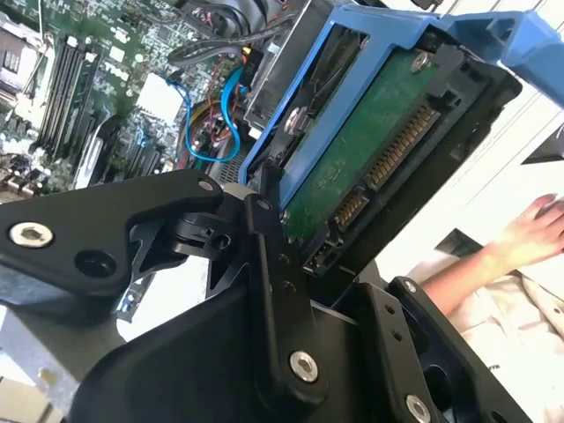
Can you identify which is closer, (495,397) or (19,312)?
(19,312)

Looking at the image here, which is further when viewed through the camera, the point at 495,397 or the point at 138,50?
the point at 138,50

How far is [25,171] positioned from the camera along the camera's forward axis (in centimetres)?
44.5

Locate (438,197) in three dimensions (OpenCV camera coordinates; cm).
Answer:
(22.2, -1.7, 49.1)

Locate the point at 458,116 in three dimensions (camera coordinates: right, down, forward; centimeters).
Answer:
(4.4, -2.3, 8.6)

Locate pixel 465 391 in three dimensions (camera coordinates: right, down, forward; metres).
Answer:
(0.048, 0.047, 0.089)

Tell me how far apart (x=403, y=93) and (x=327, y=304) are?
7.0 centimetres

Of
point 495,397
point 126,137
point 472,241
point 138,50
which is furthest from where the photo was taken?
point 472,241

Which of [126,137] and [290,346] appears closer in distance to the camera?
[290,346]

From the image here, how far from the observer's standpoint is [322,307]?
0.319ft

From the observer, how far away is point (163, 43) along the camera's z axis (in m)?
0.376

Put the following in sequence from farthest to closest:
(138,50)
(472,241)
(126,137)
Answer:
(472,241), (126,137), (138,50)

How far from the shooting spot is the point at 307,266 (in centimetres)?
11.3

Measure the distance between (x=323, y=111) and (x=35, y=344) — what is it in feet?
0.386

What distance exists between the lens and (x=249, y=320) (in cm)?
7.8

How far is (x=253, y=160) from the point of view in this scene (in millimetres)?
198

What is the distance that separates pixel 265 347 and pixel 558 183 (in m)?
0.716

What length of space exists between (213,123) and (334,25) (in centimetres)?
23.7

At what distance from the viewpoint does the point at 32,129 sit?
1.380ft

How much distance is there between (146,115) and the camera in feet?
1.348

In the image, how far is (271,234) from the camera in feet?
0.330

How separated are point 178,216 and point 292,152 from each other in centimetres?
7.3

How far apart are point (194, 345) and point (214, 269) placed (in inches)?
1.77
